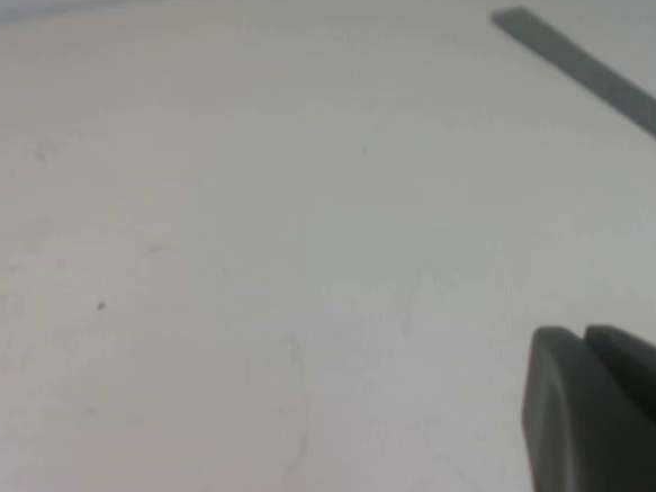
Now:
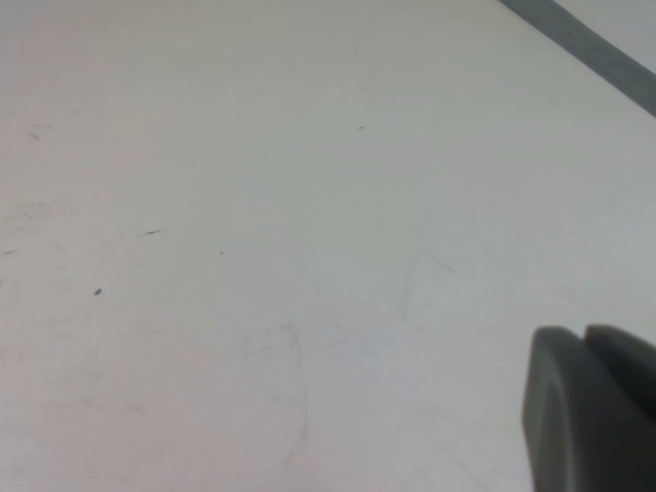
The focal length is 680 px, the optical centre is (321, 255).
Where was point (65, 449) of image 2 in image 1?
[63, 461]
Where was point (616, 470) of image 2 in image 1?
on the gripper
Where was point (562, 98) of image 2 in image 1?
[564, 120]
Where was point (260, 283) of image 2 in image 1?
[262, 297]
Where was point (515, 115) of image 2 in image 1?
[518, 136]
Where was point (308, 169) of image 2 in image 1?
[312, 187]
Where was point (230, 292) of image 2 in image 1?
[232, 306]
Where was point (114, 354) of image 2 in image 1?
[114, 366]
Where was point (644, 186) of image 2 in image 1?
[647, 205]
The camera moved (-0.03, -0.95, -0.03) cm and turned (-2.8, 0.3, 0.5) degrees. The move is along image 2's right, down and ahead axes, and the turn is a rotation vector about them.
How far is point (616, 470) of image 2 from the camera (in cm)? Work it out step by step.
Match in image 1: it moves with the camera, so can't triangulate
Estimated depth ≈ 7.3 cm
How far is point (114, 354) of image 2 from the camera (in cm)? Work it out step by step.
Match in image 1: (114, 366)
Lens distortion: small
Corrected for the turn = (114, 366) rotated by (2.8, -0.3, -0.5) degrees = (112, 334)
Shift in y = 334 − 354 = -20 px
Pixels from centre = 334 − 255 = 79 px
Depth = (focal length × move down − pixels from centre × move ahead) ÷ shift = (680 × (-0.95) − 79 × (-0.03)) ÷ (-20) = (-646 − (-2.37)) ÷ (-20) = -643.63 ÷ (-20) = 32.2 cm
